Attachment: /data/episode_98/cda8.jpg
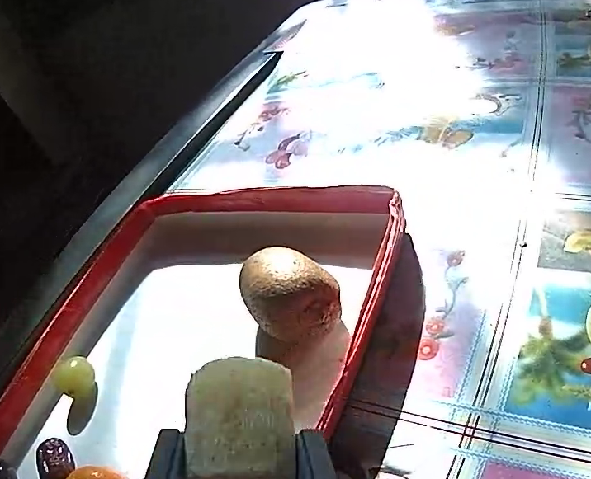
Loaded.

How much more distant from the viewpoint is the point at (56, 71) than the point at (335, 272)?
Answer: 153.5 cm
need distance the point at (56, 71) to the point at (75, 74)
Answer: 8.7 cm
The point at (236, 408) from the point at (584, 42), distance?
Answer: 45.6 cm
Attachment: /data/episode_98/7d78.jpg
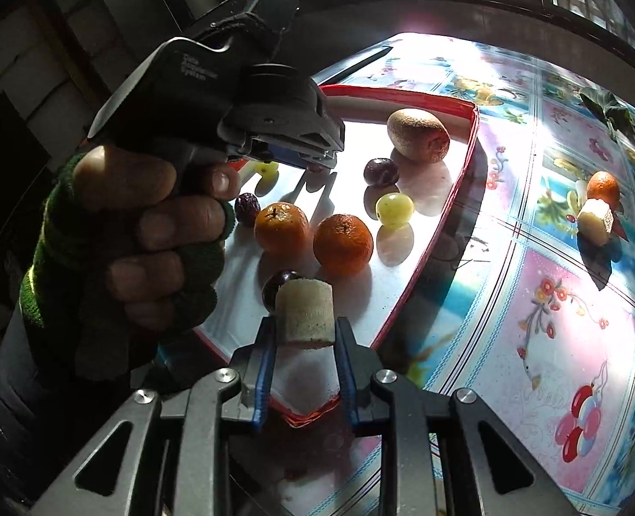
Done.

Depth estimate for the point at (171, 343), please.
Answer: 17.6 cm
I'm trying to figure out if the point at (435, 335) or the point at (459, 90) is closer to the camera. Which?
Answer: The point at (435, 335)
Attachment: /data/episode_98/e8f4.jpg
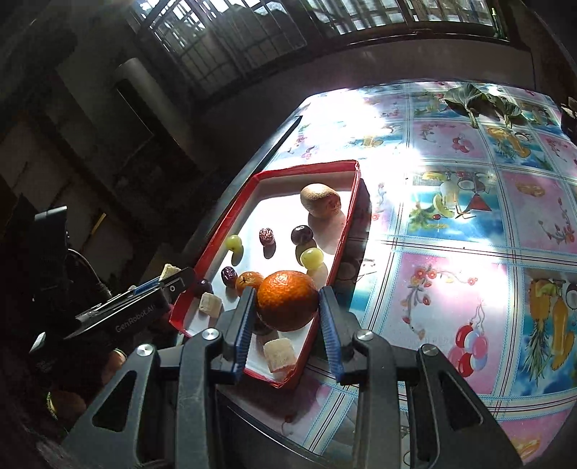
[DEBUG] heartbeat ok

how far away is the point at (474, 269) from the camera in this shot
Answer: 15.7 cm
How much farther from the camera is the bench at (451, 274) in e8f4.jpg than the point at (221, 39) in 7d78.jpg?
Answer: 9.6 cm
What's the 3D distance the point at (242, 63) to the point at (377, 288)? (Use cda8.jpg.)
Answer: 47.8 cm
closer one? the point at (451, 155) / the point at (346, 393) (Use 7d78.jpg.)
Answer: The point at (346, 393)
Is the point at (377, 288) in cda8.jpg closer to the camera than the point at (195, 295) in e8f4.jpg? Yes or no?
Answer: Yes
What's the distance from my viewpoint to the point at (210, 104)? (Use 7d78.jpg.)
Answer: 7.3 cm
